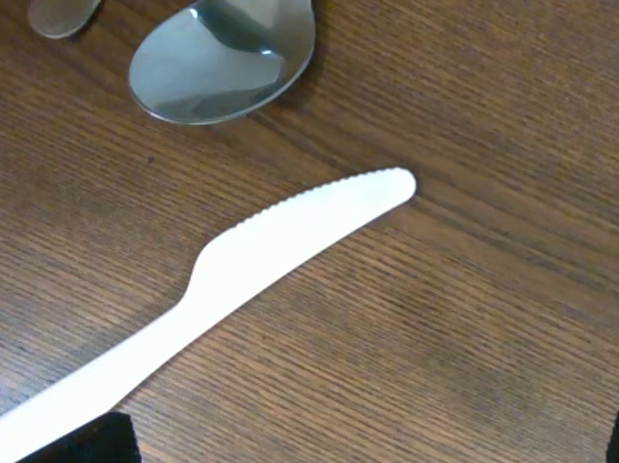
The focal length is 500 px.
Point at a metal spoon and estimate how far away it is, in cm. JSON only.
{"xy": [224, 57], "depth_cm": 15.0}
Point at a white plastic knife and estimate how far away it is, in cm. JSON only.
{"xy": [274, 242], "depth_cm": 16.0}
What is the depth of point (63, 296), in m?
0.162
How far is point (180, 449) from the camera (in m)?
0.159
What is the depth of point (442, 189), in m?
0.163
